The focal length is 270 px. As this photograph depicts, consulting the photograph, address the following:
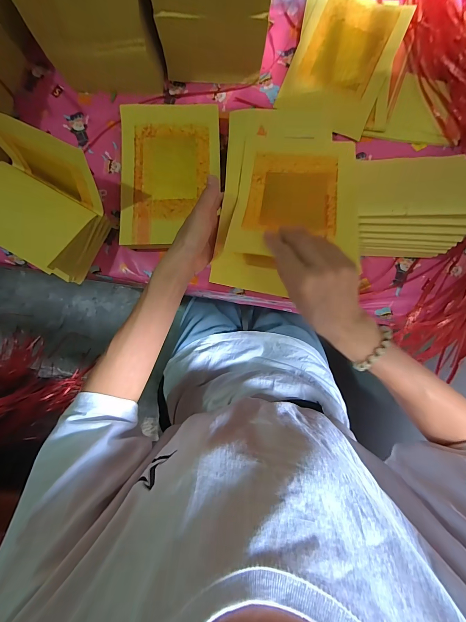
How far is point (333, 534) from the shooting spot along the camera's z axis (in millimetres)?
197

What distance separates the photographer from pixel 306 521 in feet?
0.66

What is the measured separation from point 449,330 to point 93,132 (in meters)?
0.69

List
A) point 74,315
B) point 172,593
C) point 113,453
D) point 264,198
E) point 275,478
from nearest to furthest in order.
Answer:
point 172,593 → point 275,478 → point 113,453 → point 264,198 → point 74,315

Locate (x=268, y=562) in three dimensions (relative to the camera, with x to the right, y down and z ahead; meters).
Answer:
(0.022, 0.153, 0.170)

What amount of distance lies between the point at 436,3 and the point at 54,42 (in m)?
0.62

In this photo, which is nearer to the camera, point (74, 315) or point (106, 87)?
point (106, 87)

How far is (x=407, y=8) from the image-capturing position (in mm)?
439

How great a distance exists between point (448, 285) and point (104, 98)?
2.178 feet

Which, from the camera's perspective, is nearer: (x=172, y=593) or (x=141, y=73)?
(x=172, y=593)

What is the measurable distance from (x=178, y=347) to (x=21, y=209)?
379mm

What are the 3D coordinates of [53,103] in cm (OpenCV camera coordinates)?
(-31.4, -36.4, 47.3)

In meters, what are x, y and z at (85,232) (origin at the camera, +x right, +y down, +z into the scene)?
(-0.221, -0.118, 0.411)

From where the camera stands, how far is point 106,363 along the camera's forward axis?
12.97 inches

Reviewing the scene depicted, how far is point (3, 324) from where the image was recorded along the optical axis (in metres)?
1.21

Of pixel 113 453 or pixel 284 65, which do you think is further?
pixel 284 65

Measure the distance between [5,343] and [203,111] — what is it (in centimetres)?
129.0

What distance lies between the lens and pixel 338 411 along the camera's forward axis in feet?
1.61

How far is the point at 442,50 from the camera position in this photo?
0.44 meters

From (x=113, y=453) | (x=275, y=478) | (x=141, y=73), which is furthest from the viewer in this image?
(x=141, y=73)

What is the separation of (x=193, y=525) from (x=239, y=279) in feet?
0.89

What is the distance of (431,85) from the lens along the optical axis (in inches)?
17.81

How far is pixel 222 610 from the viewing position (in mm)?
151
